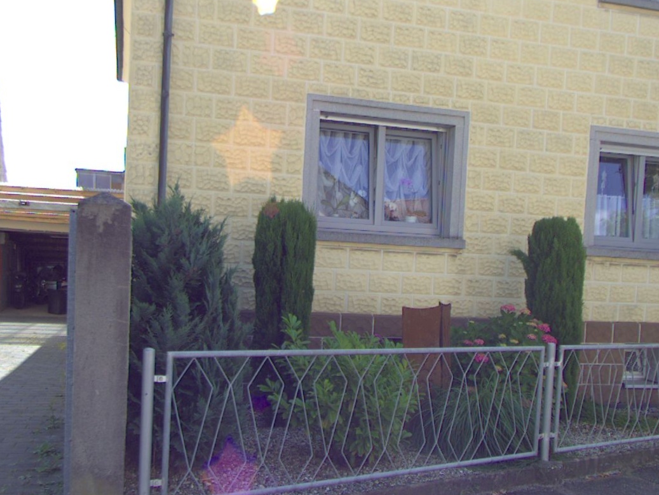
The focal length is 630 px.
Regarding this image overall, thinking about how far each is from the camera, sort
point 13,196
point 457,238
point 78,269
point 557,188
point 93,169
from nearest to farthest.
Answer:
point 78,269, point 457,238, point 557,188, point 13,196, point 93,169

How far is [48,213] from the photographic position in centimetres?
1854

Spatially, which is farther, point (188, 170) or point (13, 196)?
point (13, 196)

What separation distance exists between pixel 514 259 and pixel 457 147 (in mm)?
1423

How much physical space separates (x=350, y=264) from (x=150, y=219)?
9.91ft

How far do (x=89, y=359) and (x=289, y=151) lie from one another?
13.8 feet

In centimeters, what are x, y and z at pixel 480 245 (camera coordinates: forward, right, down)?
(746, 171, -1)

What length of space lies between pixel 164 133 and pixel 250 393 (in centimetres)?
265

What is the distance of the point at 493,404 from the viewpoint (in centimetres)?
493

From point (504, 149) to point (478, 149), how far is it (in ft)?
1.14

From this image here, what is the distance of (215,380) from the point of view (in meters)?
4.14

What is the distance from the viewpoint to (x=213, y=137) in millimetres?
6442

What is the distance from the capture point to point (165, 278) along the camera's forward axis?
3.89 m

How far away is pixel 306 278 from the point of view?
5.75 m

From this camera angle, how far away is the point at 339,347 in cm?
440

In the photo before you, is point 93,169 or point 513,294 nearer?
point 513,294

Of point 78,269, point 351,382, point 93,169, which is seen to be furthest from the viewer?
point 93,169

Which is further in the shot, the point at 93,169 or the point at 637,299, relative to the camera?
the point at 93,169

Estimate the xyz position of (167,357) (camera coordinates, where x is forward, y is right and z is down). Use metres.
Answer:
(3.55, -0.95, 0.61)

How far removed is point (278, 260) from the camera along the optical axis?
5636mm

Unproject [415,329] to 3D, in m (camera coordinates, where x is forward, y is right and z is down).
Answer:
(5.48, 0.73, 0.69)

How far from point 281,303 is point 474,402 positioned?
1.82 metres

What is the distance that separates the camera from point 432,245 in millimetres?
7212
